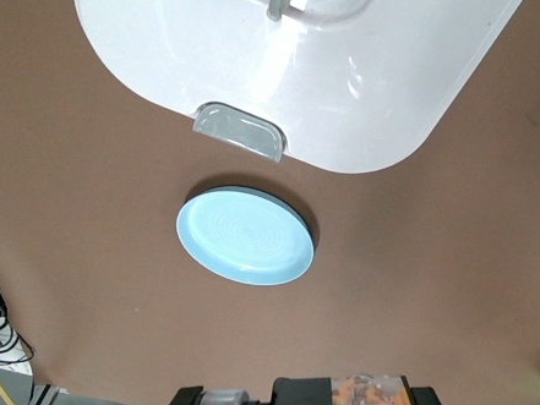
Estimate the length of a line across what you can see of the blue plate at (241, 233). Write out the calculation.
Real size ~ 18.8 cm
Edge pixels: (179, 213), (312, 257)
Size in pixels = sqrt((312 - 179)**2 + (257 - 213)**2) = 140 px
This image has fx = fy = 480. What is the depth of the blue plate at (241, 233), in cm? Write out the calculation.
Depth = focal length * real size / size in pixels = 480 * 18.8 / 140 = 64.5 cm
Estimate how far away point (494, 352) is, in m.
0.811
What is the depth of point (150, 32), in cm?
29.2
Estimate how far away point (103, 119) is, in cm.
54.5
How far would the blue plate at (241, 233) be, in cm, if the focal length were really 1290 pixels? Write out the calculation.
Depth = focal length * real size / size in pixels = 1290 * 18.8 / 140 = 173.2 cm
